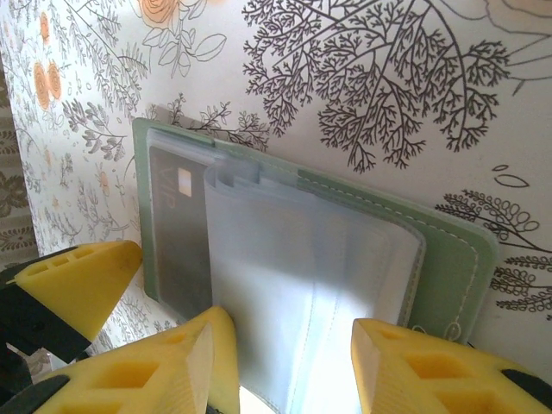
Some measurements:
the wallet seen at (302, 250) ahead of fingertips along the approach axis: 1.5 cm
vertical error from the gripper axis to the wallet seen at (302, 250), wrist view: up 1.8 cm
